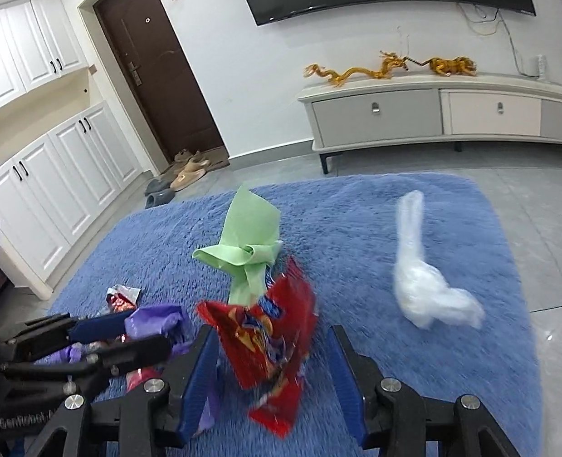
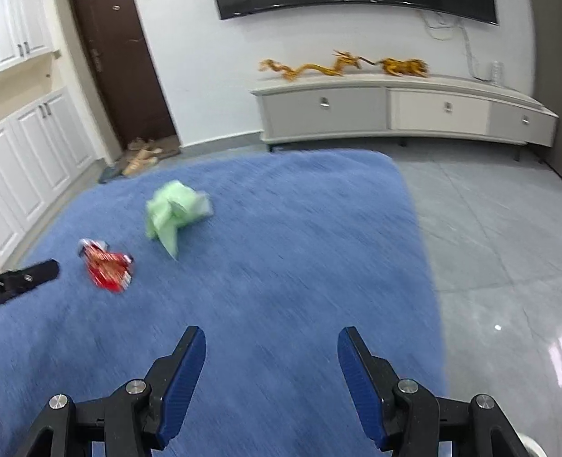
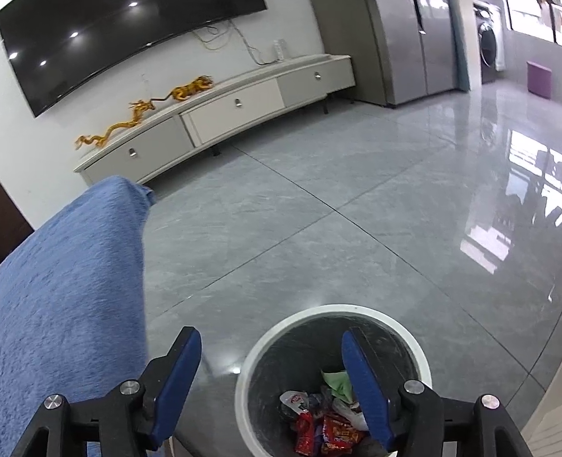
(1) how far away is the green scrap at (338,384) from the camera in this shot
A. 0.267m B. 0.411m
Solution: B. 0.411m
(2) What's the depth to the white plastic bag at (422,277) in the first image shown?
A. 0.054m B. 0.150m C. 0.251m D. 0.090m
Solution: B. 0.150m
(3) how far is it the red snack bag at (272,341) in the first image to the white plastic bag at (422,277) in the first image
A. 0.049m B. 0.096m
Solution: B. 0.096m
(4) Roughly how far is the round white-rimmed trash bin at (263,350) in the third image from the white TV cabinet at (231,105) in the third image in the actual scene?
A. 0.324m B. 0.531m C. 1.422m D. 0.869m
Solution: C. 1.422m
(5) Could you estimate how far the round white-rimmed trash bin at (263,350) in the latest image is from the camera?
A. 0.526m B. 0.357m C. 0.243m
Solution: B. 0.357m
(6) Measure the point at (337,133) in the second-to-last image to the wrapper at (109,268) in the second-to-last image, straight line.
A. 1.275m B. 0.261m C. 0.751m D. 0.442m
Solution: A. 1.275m
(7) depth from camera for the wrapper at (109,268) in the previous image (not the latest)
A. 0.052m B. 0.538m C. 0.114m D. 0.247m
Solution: D. 0.247m
